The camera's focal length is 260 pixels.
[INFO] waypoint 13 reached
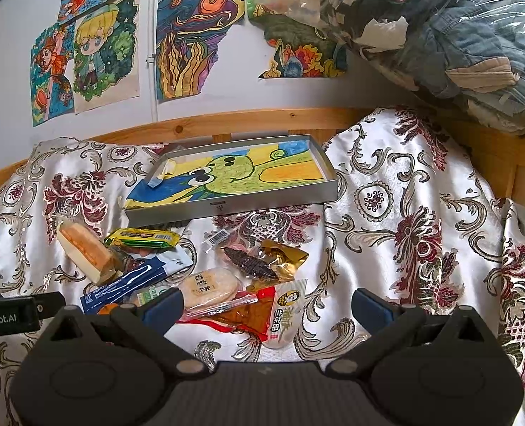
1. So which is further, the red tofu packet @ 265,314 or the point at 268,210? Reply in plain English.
I'd go with the point at 268,210.
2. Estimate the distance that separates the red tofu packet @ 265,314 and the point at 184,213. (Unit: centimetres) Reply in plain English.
The distance is about 22 cm.
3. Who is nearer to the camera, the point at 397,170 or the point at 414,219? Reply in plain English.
The point at 414,219 is closer to the camera.
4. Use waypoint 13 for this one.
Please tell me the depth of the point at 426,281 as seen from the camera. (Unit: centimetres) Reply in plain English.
19 cm or so.
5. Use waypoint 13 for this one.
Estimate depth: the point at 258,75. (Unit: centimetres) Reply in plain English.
63 cm, roughly.
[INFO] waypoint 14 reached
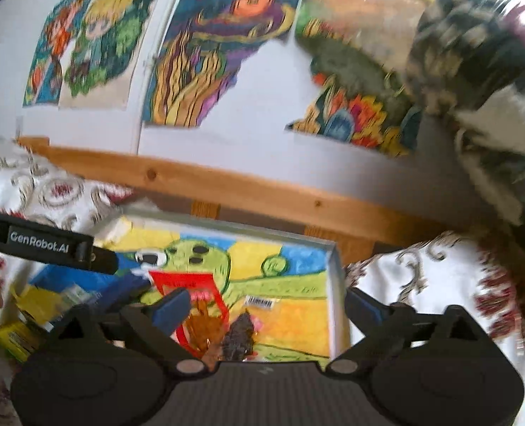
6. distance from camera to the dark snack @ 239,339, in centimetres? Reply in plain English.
The depth is 21 cm.
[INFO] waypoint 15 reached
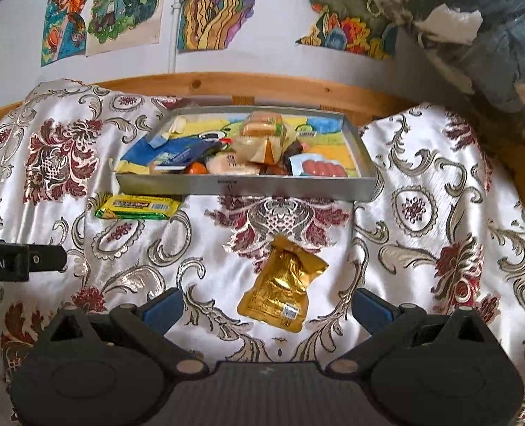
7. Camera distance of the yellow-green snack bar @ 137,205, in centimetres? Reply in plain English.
It's about 31 cm away.
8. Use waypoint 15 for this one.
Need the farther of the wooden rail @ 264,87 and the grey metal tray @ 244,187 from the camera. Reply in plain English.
The wooden rail lies farther out.
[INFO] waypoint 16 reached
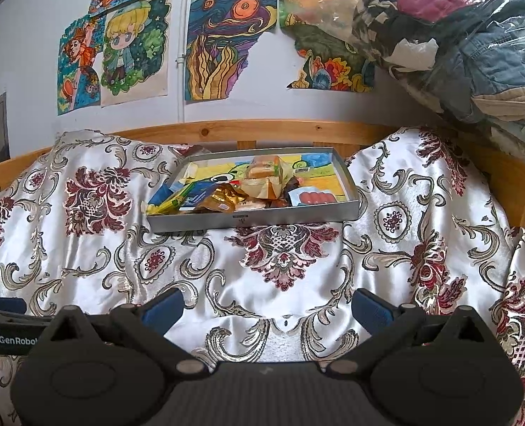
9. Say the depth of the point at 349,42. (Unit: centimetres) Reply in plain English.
45 cm, roughly.
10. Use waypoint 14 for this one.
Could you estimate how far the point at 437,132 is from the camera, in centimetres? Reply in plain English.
Depth: 40 cm.
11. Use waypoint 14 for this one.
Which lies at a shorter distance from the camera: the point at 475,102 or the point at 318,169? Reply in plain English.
It looks like the point at 475,102 is nearer.
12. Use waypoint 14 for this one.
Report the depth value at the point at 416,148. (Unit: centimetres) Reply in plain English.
Looks like 41 cm.
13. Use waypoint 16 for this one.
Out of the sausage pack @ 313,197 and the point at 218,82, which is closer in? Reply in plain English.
That would be the sausage pack @ 313,197.
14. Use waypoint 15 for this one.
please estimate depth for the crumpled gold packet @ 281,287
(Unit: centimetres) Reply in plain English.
Roughly 24 cm from the viewpoint.
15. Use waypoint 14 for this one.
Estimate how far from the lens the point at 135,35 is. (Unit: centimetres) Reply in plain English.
I'd say 43 cm.
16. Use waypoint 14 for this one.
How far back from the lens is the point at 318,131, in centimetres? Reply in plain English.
Looks like 43 cm.
